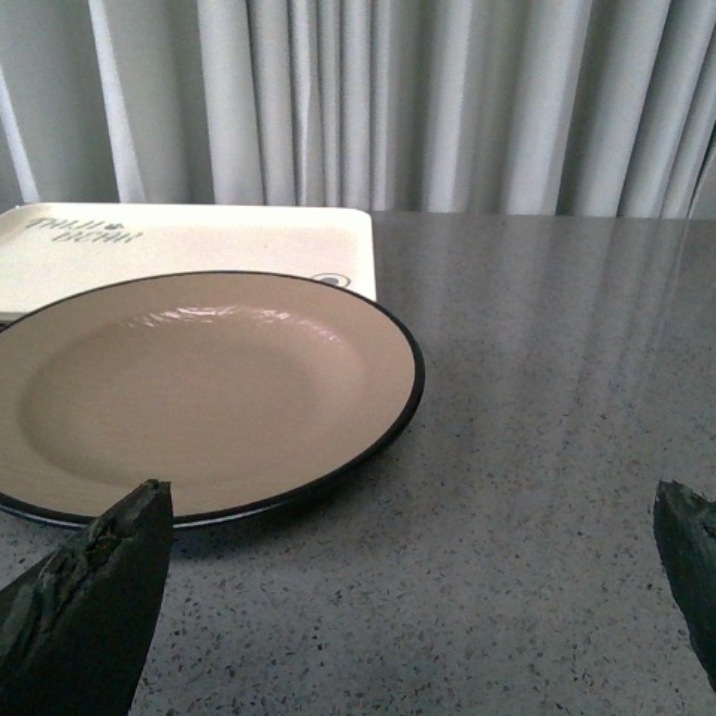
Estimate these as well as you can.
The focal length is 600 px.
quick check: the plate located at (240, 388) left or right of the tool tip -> left
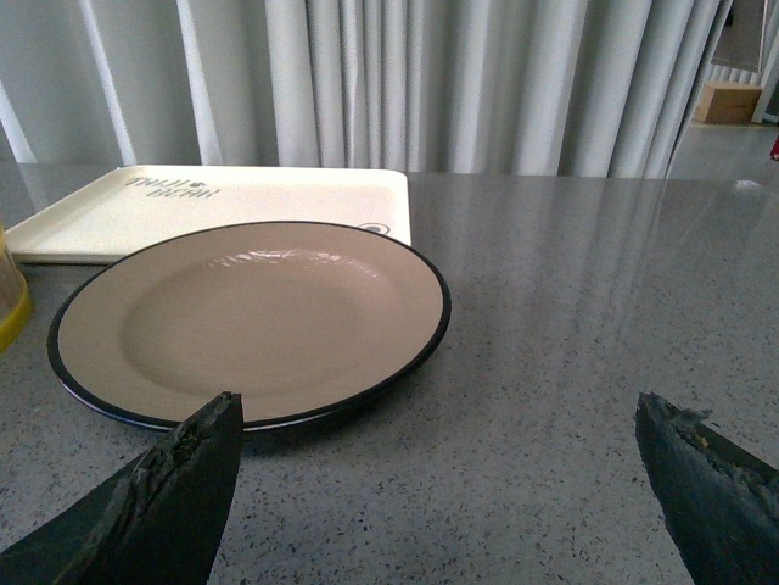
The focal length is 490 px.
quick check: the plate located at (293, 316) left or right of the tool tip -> left
